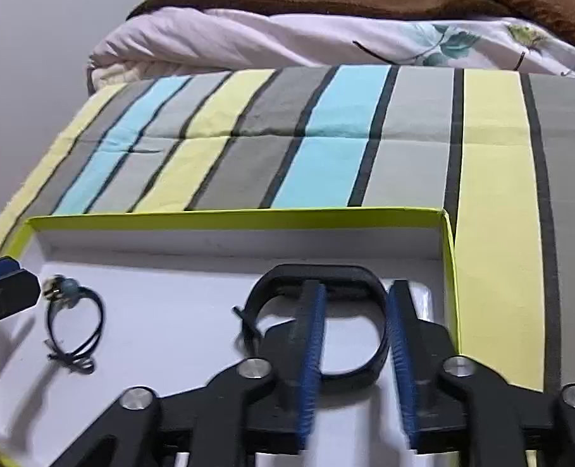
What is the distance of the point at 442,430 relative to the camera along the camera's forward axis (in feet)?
0.211

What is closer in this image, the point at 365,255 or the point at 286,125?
the point at 365,255

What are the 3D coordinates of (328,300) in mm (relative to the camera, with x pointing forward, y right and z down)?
(173, 18, 30)

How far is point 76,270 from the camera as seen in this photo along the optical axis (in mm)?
236

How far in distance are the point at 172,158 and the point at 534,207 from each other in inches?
9.60

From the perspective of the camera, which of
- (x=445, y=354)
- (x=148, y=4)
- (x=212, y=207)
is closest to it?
(x=445, y=354)

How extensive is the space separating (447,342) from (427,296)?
0.252 ft

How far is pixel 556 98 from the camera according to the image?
0.693 feet

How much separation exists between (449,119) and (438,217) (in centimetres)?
10.9

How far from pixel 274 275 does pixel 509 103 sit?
0.629ft

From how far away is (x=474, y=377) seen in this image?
71 mm

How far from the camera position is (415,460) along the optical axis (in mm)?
122

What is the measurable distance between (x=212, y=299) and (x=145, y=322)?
4.1 centimetres

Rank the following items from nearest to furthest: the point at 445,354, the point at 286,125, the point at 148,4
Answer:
1. the point at 445,354
2. the point at 286,125
3. the point at 148,4

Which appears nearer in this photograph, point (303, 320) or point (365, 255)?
point (303, 320)

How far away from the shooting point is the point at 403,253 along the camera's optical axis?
0.542 feet

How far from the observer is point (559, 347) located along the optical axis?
0.416 ft

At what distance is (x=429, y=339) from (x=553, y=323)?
90 millimetres

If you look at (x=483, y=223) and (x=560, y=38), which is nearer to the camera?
(x=483, y=223)

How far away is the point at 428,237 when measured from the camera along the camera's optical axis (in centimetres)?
15.6

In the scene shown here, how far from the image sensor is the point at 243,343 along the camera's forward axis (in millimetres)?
171

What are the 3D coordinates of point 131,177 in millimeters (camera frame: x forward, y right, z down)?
(284, -123, -40)

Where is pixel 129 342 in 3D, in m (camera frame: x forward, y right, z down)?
(0.189, -0.084, 0.058)
